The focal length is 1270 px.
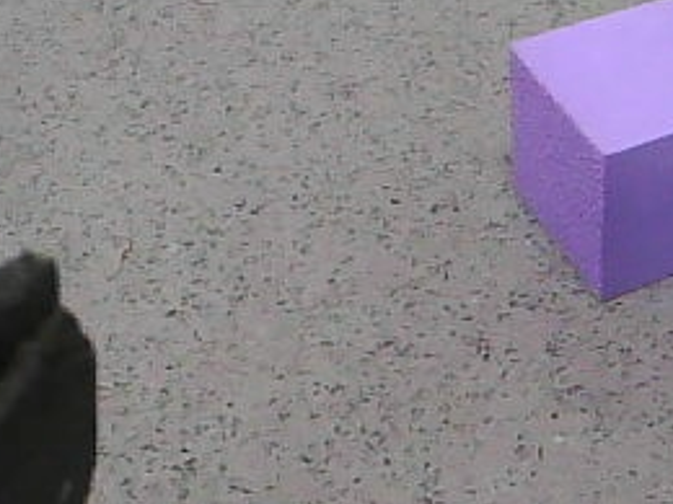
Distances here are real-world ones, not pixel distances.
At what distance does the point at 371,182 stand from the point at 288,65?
0.077 m

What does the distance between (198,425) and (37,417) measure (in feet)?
0.896

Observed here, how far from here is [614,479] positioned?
33.9 centimetres

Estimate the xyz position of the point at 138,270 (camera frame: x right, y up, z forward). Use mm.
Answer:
(-62, -5, 417)

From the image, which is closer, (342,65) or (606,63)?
(606,63)

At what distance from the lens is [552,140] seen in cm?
37.2

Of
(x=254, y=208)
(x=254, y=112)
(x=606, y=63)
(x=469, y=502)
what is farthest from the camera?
(x=254, y=112)

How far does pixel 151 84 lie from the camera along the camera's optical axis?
48.8 cm

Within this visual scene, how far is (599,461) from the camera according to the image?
34.4 cm

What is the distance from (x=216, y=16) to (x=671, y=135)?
232 millimetres

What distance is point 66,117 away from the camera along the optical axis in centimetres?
47.9

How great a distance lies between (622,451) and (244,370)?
0.364 feet

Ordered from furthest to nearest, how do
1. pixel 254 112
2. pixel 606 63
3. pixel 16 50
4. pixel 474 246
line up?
1. pixel 16 50
2. pixel 254 112
3. pixel 474 246
4. pixel 606 63

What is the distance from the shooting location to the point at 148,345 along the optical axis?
39.3 cm

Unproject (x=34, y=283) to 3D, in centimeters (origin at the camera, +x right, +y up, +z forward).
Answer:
(-2.2, -0.2, 9.9)

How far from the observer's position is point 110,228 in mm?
433

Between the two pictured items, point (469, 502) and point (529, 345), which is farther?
point (529, 345)

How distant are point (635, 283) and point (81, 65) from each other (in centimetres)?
23.7

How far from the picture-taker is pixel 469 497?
0.342 meters

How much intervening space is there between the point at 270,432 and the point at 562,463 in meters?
0.081

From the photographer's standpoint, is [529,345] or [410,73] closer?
[529,345]

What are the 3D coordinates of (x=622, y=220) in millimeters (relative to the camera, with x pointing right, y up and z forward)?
(82, 8, 360)

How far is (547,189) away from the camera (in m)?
0.390
